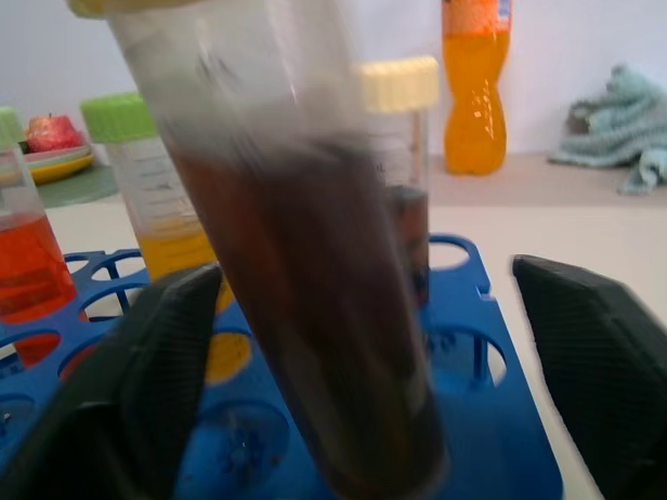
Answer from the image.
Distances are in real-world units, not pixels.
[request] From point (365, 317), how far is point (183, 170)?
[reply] ~38 mm
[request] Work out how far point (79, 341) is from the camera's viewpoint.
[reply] Looks like 142 mm.
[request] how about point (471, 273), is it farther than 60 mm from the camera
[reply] Yes.
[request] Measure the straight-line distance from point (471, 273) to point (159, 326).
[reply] Best guess: 107 mm.
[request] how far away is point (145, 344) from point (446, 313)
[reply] That's roughly 89 mm.
